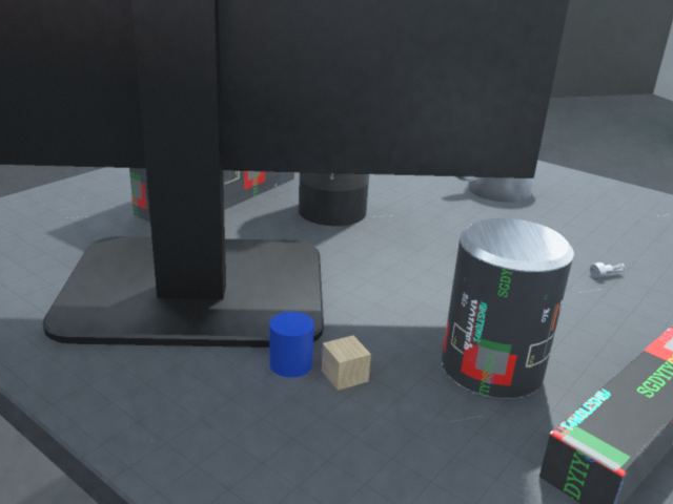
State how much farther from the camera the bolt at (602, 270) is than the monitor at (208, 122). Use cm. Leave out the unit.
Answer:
14.7
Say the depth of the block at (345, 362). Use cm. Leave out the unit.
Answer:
46.8
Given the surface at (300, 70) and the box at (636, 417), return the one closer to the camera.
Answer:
box at (636, 417)
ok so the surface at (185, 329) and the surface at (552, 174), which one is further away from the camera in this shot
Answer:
surface at (552, 174)
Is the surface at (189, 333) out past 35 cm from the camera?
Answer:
Yes.
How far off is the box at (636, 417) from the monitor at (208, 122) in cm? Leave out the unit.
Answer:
34.3
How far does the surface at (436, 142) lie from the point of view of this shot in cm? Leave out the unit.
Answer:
53.1
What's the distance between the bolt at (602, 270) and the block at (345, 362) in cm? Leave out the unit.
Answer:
29.7
